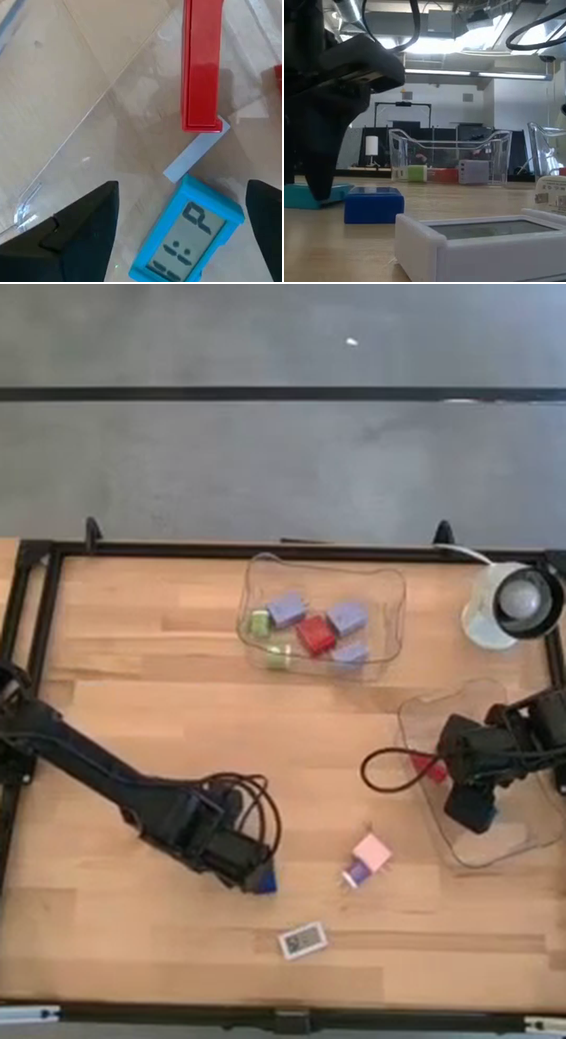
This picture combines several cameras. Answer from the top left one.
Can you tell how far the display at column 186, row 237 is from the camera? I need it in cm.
13.9 centimetres
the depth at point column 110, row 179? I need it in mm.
163 millimetres
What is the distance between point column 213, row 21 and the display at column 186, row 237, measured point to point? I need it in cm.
10.0 centimetres
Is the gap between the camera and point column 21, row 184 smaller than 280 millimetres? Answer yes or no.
Yes
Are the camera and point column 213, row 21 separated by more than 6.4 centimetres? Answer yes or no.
Yes
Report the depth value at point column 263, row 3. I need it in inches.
5.2 inches
